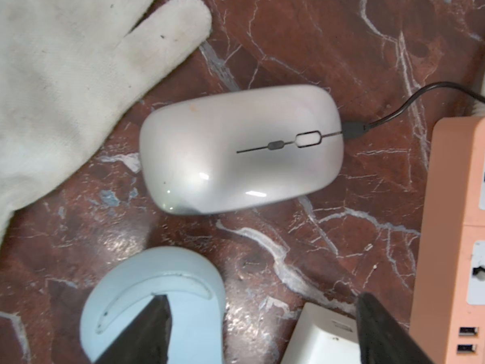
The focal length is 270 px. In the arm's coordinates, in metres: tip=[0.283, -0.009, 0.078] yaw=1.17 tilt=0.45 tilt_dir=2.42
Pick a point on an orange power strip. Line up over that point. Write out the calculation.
Orange power strip: at (477, 232)
Spot straight below the gripper: (246, 238)
Error right in the picture ≈ 0.123 m
Error up in the picture ≈ 0.009 m
Picture right, in the arm's axes = (cos(yaw), sin(yaw)) = (cos(1.17), sin(1.17)) = (0.390, 0.921)
Picture up, in the arm's axes = (-sin(yaw), cos(yaw)) = (-0.921, 0.390)
Move = error right × picture right + error up × picture up = 0.123 × (0.390, 0.921) + 0.009 × (-0.921, 0.390) = (0.040, 0.117) m
Goal = tip + move = (0.283, -0.009) + (0.040, 0.117) = (0.323, 0.108) m
Distance to move = √(0.040² + 0.117²) = 0.124 m
Lined up before moving (within 0.02 m)? 0.124 ≥ 0.02, so no
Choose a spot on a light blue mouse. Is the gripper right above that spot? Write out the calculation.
Light blue mouse: at (188, 332)
Spot straight below the gripper: (246, 238)
Error right in the picture ≈ -0.029 m
Error up in the picture ≈ -0.025 m
Picture right, in the arm's axes = (cos(yaw), sin(yaw)) = (cos(1.17), sin(1.17)) = (0.390, 0.921)
Picture up, in the arm's axes = (-sin(yaw), cos(yaw)) = (-0.921, 0.390)
Move = error right × picture right + error up × picture up = -0.029 × (0.390, 0.921) + (-0.025) × (-0.921, 0.390) = (0.012, -0.036) m
Goal = tip + move = (0.283, -0.009) + (0.012, -0.036) = (0.295, -0.045) m
Distance to move = √(0.012² + (-0.036)²) = 0.038 m
Lined up (within 0.02 m)? 0.038 ≥ 0.02, so no
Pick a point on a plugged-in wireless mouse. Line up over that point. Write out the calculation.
Plugged-in wireless mouse: at (239, 149)
Spot straight below the gripper: (246, 238)
Error right in the picture ≈ -0.005 m
Error up in the picture ≈ 0.051 m
Picture right, in the arm's axes = (cos(yaw), sin(yaw)) = (cos(1.17), sin(1.17)) = (0.390, 0.921)
Picture up, in the arm's axes = (-sin(yaw), cos(yaw)) = (-0.921, 0.390)
Move = error right × picture right + error up × picture up = -0.005 × (0.390, 0.921) + 0.051 × (-0.921, 0.390) = (-0.049, 0.015) m
Goal = tip + move = (0.283, -0.009) + (-0.049, 0.015) = (0.234, 0.006) m
Distance to move = √((-0.049)² + 0.015²) = 0.051 m
Lined up before moving (within 0.02 m)? 0.051 ≥ 0.02, so no
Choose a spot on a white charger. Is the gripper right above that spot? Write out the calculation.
White charger: at (318, 353)
Spot straight below the gripper: (246, 238)
Error right in the picture ≈ 0.036 m
Error up in the picture ≈ -0.052 m
Picture right, in the arm's axes = (cos(yaw), sin(yaw)) = (cos(1.17), sin(1.17)) = (0.390, 0.921)
Picture up, in the arm's axes = (-sin(yaw), cos(yaw)) = (-0.921, 0.390)
Move = error right × picture right + error up × picture up = 0.036 × (0.390, 0.921) + (-0.052) × (-0.921, 0.390) = (0.062, 0.013) m
Goal = tip + move = (0.283, -0.009) + (0.062, 0.013) = (0.345, 0.004) m
Distance to move = √(0.062² + 0.013²) = 0.063 m
Lined up (within 0.02 m)? 0.063 ≥ 0.02, so no
